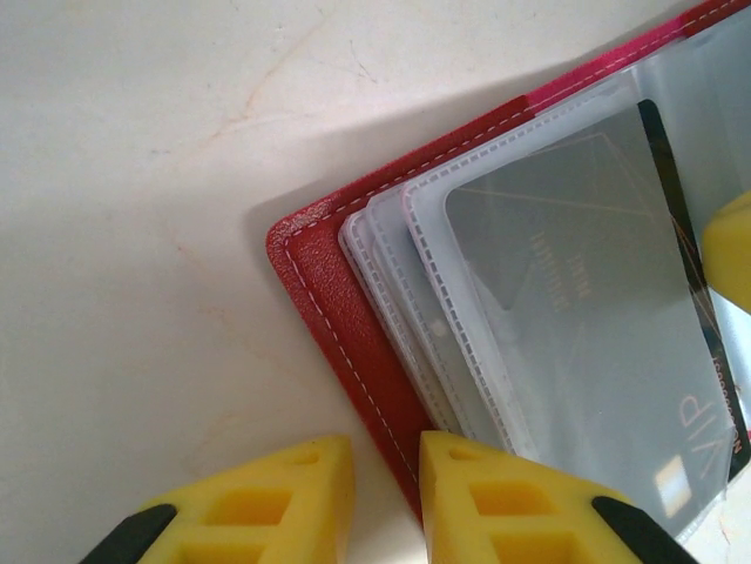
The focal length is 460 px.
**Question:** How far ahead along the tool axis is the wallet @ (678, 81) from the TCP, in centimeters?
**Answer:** 3.9 cm

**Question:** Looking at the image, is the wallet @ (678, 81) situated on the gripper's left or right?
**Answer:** right

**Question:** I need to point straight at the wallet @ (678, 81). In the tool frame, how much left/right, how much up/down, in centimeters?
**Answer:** 6.4 cm right, 6.8 cm up

